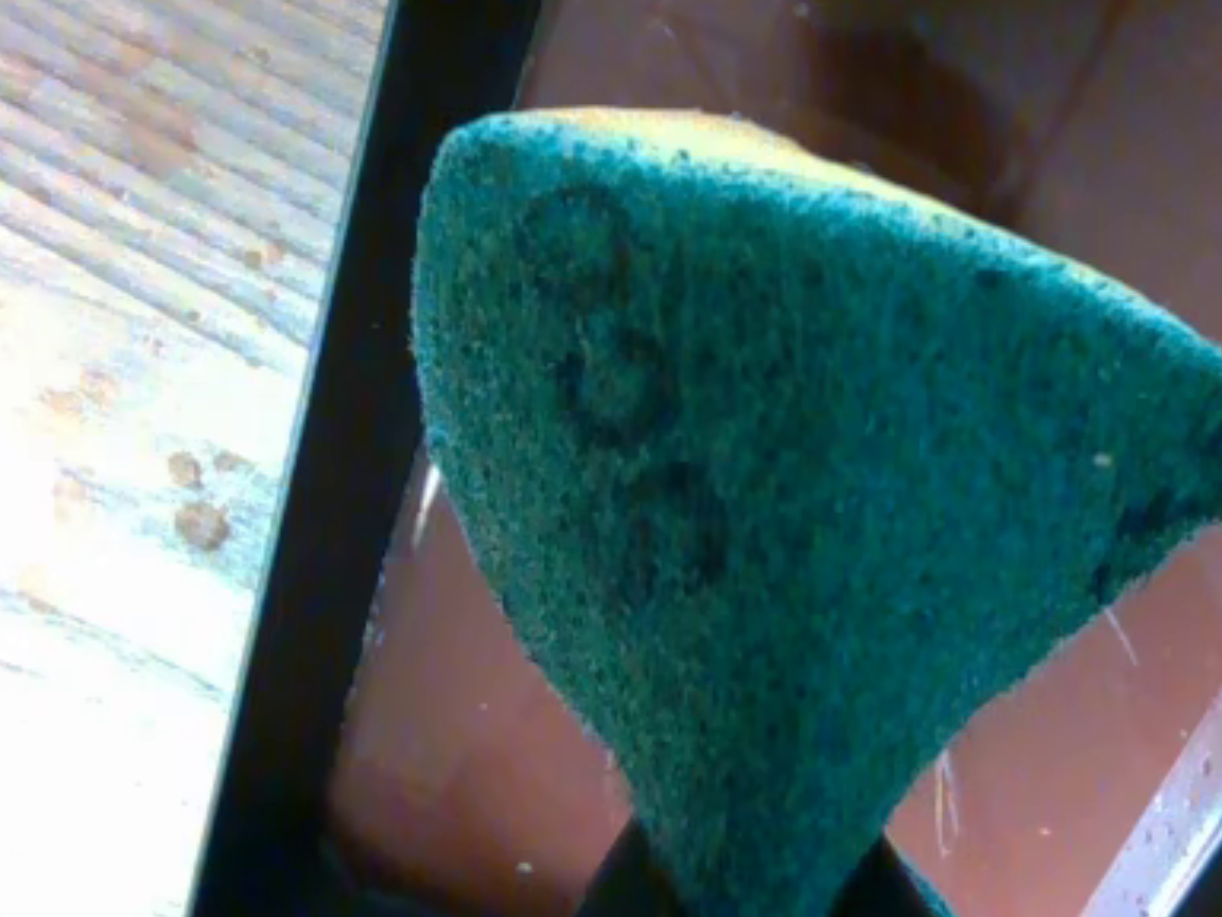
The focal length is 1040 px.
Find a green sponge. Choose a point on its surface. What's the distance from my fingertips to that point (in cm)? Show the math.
Where the fingertips would meet: at (740, 841), depth ≈ 9.5 cm
Green sponge: at (828, 440), depth ≈ 6.6 cm
Forward = object depth - fingertip depth = 6.6 - 9.5 = -2.9 cm
Right of the fingertips ≈ 0.6 cm
Down from the fingertips ≈ -3.6 cm
Straight-line distance = √(forward² + right² + down²) = √((-2.9)² + 0.6² + (-3.6)²) = 4.7 cm
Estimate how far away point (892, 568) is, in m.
0.07
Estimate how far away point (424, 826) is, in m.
0.22
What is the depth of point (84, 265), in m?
0.18
